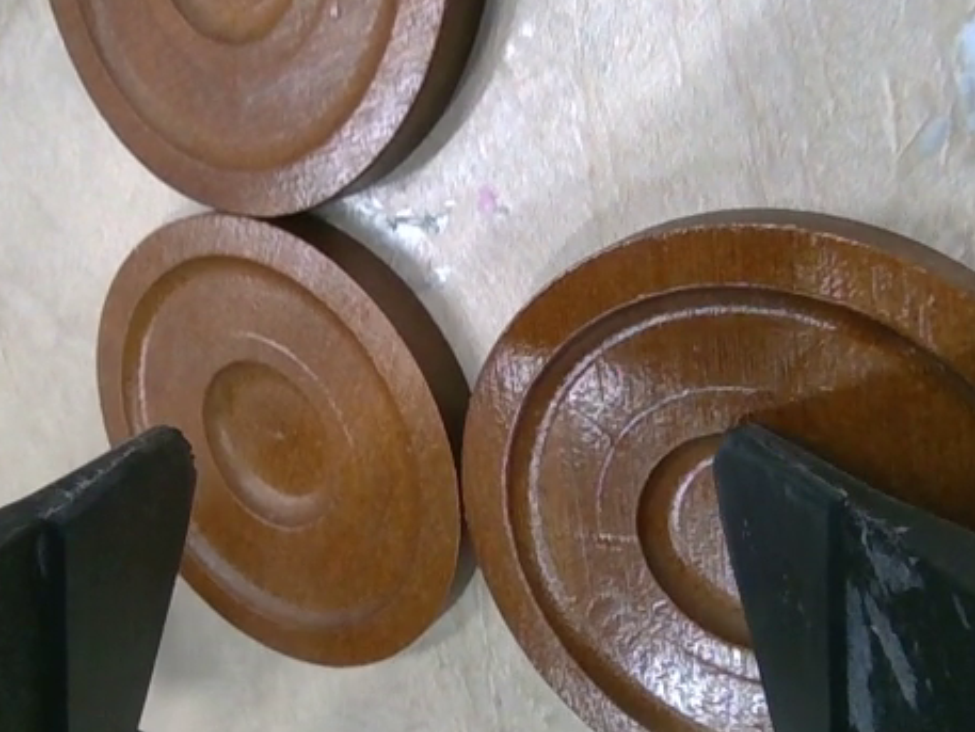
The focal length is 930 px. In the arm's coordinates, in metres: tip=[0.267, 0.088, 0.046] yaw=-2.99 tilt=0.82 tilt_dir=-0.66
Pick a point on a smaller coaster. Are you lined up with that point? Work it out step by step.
Smaller coaster: at (274, 344)
Going straight down, the gripper lands at: (521, 406)
Gap right in the image: about -0.063 m
Gap up in the image: about -0.002 m
Image right, in the arm's axes = (cos(yaw), sin(yaw)) = (cos(-2.99), sin(-2.99)) = (-0.989, -0.151)
Image up, in the arm's axes = (-sin(yaw), cos(yaw)) = (0.151, -0.989)
Move = gap right * image right + gap up * image up = -0.063 * (-0.989, -0.151) + (-0.002) * (0.151, -0.989) = (0.062, 0.011) m
New position = tip + move = (0.267, 0.088) + (0.062, 0.011) = (0.329, 0.099) m
Distance to move = sqrt(0.062^2 + 0.011^2) = 0.063 m
Lined up (within 0.02 m)? 0.063 >= 0.02, so no
